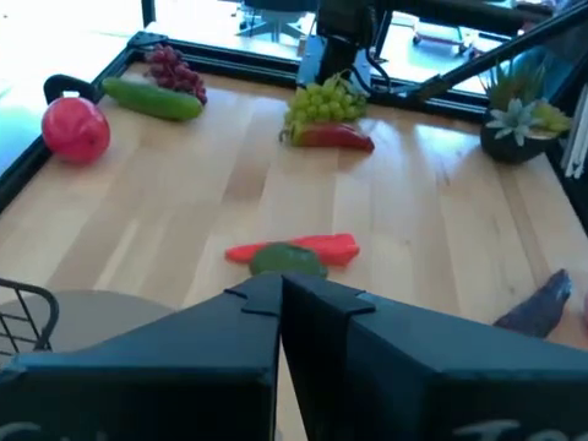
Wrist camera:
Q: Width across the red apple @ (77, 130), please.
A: 0.089 meters, roughly.
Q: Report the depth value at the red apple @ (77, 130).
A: The red apple @ (77, 130) sits about 0.499 meters away.
